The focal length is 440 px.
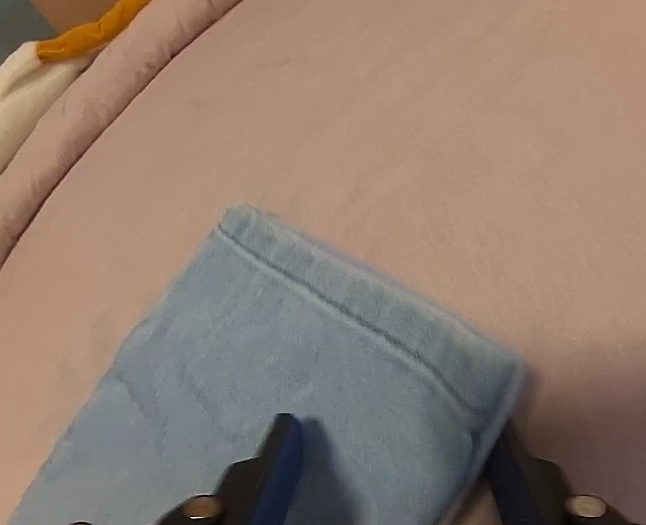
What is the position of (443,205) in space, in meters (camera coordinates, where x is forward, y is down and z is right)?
(0.148, -0.020, 0.041)

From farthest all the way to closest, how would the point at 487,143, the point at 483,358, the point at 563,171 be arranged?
the point at 487,143 → the point at 563,171 → the point at 483,358

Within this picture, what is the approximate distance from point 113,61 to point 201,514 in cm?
64.2

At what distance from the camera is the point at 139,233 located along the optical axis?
272 millimetres

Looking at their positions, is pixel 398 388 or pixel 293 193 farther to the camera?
pixel 293 193

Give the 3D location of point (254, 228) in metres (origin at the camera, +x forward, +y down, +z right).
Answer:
(0.191, -0.015, -0.030)

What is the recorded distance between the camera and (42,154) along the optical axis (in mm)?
525

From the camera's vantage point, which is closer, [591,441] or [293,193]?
[591,441]

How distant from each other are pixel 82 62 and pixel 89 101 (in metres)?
0.26

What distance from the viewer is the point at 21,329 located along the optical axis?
0.34m

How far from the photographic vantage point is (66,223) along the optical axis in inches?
16.03

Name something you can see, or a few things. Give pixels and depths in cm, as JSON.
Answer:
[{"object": "leg hems", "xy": [336, 313], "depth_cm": 14.1}]

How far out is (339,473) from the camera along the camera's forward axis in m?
0.11

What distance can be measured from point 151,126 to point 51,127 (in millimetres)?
272

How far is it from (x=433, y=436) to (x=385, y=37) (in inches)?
9.36

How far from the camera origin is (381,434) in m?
0.11

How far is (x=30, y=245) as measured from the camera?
47.5 cm

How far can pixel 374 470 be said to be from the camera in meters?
0.10
